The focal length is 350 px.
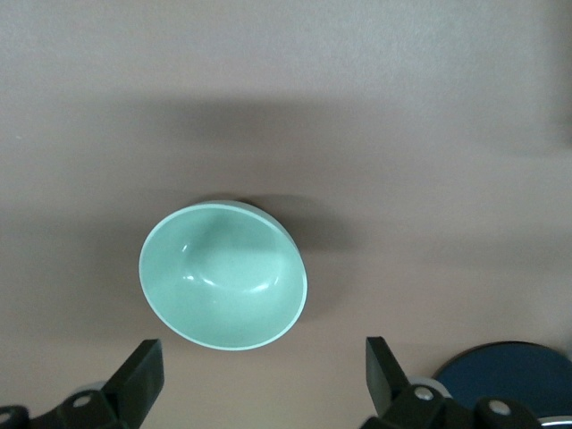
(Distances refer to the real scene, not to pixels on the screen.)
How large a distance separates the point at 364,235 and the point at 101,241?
0.24m

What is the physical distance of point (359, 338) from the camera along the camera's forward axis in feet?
1.12

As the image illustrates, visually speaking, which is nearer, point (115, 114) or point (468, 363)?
point (115, 114)

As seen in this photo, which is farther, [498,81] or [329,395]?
[329,395]

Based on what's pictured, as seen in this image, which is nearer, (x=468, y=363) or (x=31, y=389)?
(x=468, y=363)

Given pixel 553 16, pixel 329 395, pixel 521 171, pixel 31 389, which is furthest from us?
pixel 31 389

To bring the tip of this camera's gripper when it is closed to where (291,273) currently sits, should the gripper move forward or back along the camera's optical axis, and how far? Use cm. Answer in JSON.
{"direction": "forward", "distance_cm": 13.8}

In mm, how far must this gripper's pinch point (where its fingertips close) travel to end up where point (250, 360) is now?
225

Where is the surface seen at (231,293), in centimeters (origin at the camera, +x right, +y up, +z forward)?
(-5.3, -7.3, 32.6)

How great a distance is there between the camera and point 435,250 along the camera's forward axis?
29.9cm

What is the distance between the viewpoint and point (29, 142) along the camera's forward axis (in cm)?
29.5

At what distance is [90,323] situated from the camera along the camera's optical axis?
1.202 ft

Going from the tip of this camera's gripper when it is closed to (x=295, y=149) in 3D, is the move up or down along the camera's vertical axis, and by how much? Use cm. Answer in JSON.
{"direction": "up", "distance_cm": 11.3}

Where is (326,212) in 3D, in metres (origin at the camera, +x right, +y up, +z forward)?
(0.033, 0.003, 0.295)

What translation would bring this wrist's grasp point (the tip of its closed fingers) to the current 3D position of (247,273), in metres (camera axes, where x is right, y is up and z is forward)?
(-0.027, 0.007, 0.157)

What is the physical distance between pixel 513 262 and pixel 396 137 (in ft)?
0.50

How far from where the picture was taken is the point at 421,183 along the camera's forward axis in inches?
10.94

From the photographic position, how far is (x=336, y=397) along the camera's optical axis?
1.226 feet

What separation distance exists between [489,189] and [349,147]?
0.386 ft

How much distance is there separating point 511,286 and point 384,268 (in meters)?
0.11

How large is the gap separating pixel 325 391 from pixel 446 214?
0.23 m

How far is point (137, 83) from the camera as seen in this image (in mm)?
269

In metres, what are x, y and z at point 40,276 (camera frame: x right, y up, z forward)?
(-0.252, -0.062, 0.349)

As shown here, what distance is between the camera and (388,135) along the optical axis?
267mm

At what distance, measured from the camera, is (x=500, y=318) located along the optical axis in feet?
1.04

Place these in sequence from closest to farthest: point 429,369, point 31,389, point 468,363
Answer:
1. point 468,363
2. point 429,369
3. point 31,389

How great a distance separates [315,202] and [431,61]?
0.14 meters
